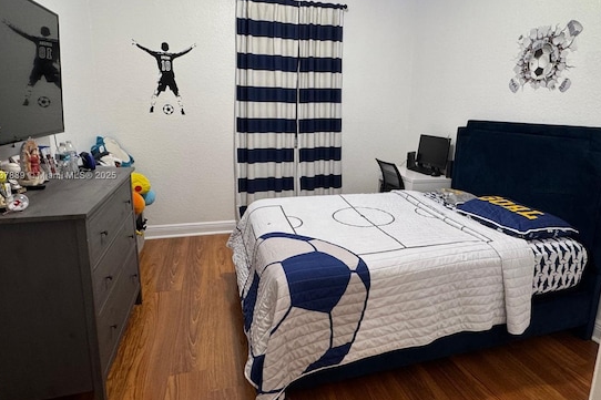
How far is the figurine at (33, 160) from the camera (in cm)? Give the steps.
Edge pixels: (31, 138), (32, 187)
Real size ≈ 22.0 cm
Apparent size = √((32 − 31)² + (187 − 138)²) = 49 px
Focal length ≈ 360 px
Depth = focal length × real size ÷ apparent size = 360 × 22.0 ÷ 49 = 161.6 cm
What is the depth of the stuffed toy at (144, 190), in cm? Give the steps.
Edge pixels: (134, 171), (139, 215)
Real size ≈ 36.8 cm
Apparent size = √((139 − 134)² + (215 − 171)²) = 44 px
Depth = focal length × real size ÷ apparent size = 360 × 36.8 ÷ 44 = 301.1 cm
